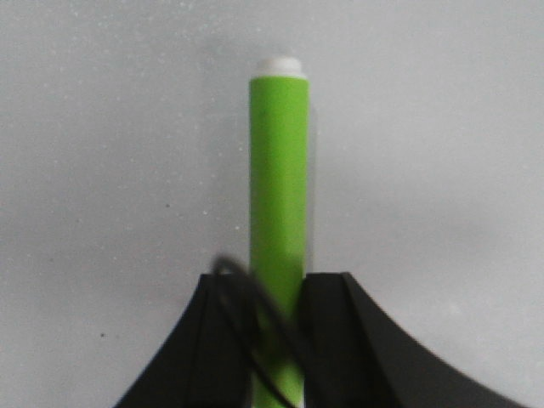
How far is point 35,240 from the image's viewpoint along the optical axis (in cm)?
13.4

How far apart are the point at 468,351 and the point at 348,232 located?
0.181ft

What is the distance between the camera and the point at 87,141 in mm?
130

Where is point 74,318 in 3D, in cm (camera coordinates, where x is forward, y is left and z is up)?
(13.8, 6.4, -4.0)

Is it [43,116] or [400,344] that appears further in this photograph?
[43,116]

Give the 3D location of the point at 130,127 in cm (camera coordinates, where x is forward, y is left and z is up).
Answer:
(12.9, 4.3, 2.1)

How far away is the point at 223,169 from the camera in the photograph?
0.130 meters

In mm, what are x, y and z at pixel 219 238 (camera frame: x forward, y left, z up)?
(133, 16, -14)

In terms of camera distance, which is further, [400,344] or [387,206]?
[387,206]

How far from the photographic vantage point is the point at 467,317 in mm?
134

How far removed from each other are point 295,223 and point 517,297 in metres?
0.079

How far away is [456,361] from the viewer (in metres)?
0.137

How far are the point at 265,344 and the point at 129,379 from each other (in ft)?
0.195

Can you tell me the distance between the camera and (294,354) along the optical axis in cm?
9.5

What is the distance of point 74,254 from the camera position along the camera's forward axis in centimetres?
13.5

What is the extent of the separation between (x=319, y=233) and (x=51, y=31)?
0.333 feet

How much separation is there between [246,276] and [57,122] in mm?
75

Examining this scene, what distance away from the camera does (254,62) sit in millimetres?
126

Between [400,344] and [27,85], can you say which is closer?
[400,344]

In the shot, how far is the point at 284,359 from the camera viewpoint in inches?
4.30

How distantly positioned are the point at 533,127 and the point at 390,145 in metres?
0.042
